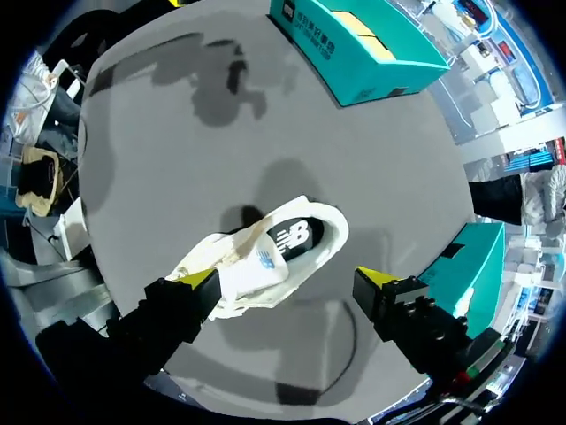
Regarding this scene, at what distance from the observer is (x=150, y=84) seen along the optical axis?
269 mm

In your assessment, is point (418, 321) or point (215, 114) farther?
point (215, 114)

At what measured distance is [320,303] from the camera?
0.294 meters

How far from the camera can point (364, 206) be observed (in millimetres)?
313

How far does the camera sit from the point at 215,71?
0.290 meters

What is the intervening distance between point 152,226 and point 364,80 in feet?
1.403

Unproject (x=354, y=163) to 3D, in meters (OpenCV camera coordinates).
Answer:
(0.120, -0.073, 0.315)

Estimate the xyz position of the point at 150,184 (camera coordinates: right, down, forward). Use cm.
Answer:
(-24.0, -3.4, 26.6)

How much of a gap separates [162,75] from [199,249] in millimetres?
382

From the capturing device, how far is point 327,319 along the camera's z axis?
29.4 cm

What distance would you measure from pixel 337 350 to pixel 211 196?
1.272 ft

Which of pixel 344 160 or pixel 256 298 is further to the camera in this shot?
pixel 344 160

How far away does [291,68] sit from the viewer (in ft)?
1.018

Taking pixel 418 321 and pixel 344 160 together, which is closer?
pixel 418 321

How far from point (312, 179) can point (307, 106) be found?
0.137m

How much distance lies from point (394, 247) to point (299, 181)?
228 millimetres

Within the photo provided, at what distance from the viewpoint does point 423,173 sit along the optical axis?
338 mm

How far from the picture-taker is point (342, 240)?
0.635 ft

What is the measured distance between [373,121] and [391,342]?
50.9 centimetres

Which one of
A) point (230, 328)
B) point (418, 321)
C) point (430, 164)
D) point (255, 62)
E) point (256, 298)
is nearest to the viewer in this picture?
point (418, 321)

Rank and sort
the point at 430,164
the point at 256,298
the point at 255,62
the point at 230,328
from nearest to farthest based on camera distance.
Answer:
1. the point at 256,298
2. the point at 230,328
3. the point at 255,62
4. the point at 430,164

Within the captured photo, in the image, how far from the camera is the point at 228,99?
0.291 m

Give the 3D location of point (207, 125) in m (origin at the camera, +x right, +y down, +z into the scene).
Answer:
(-0.138, -0.136, 0.285)
